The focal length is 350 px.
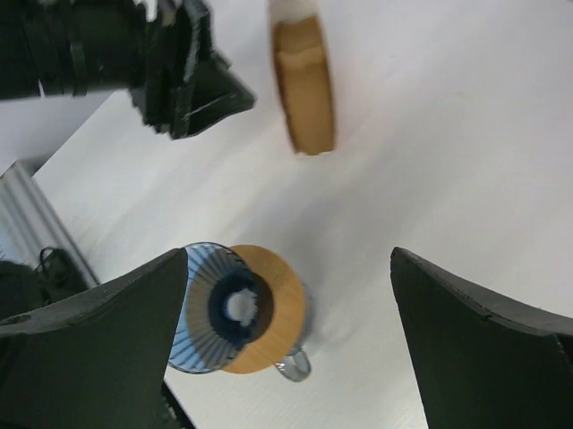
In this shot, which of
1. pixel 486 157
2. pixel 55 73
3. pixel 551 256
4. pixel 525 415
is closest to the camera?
pixel 525 415

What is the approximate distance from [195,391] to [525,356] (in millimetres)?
446

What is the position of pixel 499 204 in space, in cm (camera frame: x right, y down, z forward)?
(23.7, -1.4, 39.4)

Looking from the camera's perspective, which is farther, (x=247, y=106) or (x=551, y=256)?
(x=551, y=256)

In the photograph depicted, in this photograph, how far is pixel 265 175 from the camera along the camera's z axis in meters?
0.48

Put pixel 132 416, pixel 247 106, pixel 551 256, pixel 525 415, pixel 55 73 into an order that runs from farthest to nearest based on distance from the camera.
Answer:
pixel 551 256, pixel 247 106, pixel 55 73, pixel 132 416, pixel 525 415

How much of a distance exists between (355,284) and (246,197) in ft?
0.61

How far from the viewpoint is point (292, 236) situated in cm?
45.0

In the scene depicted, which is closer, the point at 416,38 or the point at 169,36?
the point at 169,36

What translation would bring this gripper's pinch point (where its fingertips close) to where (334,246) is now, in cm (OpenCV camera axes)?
(5.5, 2.0, 28.3)

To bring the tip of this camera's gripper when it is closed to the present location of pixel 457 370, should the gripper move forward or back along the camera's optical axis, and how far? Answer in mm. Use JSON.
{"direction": "back", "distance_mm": 60}

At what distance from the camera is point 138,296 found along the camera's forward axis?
102 millimetres

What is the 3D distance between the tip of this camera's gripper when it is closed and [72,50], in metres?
0.17

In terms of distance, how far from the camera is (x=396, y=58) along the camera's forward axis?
0.48 metres

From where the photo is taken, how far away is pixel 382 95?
1.538 ft

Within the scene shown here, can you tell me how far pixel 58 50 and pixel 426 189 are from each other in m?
0.38

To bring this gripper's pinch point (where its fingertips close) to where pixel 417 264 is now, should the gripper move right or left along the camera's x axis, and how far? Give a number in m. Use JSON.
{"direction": "right", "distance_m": 0.045}

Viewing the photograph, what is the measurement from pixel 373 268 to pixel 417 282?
0.994ft

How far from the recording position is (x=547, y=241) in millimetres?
371

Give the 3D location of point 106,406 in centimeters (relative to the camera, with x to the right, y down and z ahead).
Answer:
(-4.5, 4.6, 8.4)

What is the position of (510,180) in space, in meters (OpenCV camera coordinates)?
(0.252, -0.042, 0.398)

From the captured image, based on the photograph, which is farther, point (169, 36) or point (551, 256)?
point (551, 256)

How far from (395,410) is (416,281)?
1.043 feet

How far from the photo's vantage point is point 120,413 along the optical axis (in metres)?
0.09

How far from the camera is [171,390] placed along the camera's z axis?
44.1 centimetres

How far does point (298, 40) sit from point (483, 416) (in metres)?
0.40

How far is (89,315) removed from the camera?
80 millimetres
